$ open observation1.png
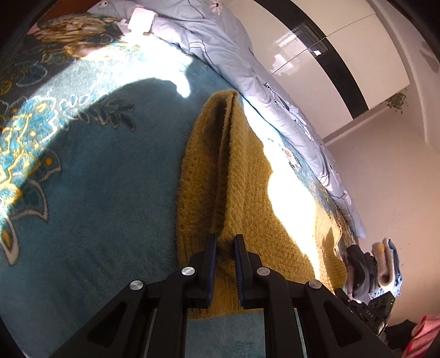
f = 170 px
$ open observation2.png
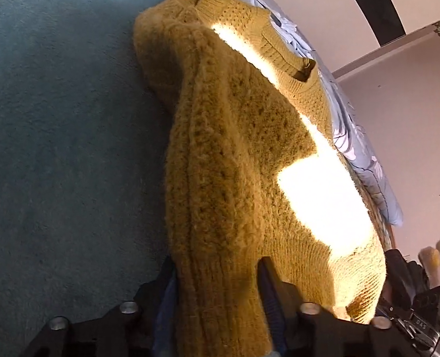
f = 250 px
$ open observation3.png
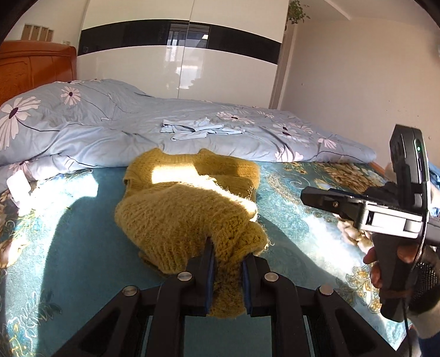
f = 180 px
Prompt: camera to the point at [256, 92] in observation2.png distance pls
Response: 14.3 cm

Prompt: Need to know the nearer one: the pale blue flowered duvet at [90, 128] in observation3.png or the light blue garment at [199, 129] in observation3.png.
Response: The pale blue flowered duvet

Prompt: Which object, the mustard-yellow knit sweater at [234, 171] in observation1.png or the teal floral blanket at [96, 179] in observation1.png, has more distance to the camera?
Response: The mustard-yellow knit sweater

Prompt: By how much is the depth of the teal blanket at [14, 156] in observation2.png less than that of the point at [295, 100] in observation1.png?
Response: 144.7 cm

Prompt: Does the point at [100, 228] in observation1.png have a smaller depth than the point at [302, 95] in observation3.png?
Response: Yes

